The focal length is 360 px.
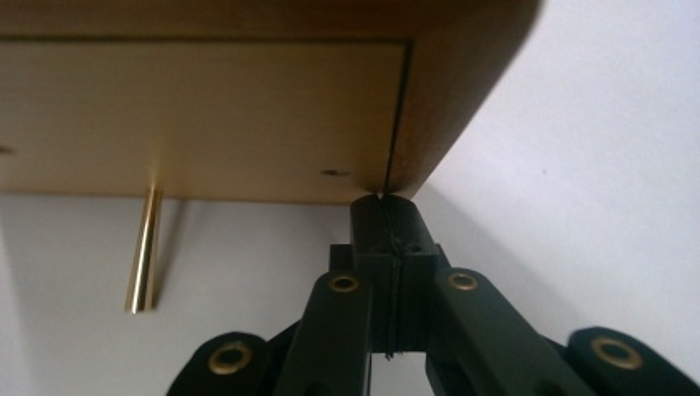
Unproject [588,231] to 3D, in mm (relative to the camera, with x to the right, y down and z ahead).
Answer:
(86, 12, 127)

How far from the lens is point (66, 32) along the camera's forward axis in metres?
0.04

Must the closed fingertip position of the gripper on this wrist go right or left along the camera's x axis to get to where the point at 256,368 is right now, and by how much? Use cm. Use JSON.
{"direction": "left", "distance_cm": 2.3}

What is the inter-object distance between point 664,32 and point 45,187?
0.926ft

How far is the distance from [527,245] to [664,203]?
57mm

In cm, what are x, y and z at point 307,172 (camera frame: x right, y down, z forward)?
(-0.9, -0.6, 8.3)

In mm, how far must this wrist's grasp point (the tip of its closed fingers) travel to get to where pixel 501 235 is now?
48

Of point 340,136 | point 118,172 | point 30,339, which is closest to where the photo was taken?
point 340,136

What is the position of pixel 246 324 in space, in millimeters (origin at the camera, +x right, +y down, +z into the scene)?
(-33, 40, 115)

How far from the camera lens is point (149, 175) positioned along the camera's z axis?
92mm

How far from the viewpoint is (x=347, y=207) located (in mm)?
129

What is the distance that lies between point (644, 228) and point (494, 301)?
4.02 inches

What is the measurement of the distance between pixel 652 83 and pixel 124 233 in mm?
235

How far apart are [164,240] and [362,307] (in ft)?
0.32

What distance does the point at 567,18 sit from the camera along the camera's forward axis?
0.624 feet

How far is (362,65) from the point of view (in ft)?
0.14

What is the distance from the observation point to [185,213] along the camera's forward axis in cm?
13.6

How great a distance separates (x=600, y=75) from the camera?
168mm

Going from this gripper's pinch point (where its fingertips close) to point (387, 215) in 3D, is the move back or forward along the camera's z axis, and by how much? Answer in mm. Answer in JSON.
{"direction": "back", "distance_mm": 22}

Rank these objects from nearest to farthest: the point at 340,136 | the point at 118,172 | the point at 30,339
the point at 340,136 → the point at 118,172 → the point at 30,339

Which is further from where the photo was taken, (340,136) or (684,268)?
(684,268)

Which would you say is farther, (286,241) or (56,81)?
(286,241)

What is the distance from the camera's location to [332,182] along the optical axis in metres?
0.09

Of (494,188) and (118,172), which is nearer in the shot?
(118,172)

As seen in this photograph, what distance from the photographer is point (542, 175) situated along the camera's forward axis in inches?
5.51

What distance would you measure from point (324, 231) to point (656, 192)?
0.13 m

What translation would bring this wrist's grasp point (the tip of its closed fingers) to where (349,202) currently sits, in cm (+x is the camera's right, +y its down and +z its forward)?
(-0.9, -0.7, 0.9)
